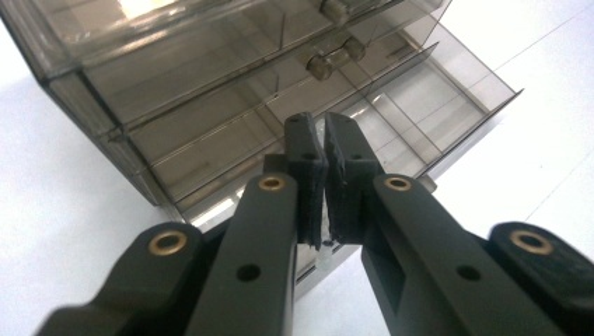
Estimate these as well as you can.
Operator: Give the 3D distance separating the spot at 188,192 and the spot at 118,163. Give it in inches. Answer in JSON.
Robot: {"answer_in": 2.2}
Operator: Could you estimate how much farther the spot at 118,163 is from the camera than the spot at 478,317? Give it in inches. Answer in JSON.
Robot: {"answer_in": 2.8}
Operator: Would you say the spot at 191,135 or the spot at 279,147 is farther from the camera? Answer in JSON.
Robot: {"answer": "spot at 279,147"}
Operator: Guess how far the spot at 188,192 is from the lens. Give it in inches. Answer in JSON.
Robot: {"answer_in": 6.7}
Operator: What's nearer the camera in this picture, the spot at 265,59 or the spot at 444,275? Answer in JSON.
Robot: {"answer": "spot at 444,275"}
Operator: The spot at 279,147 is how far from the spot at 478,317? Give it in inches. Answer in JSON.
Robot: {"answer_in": 6.1}
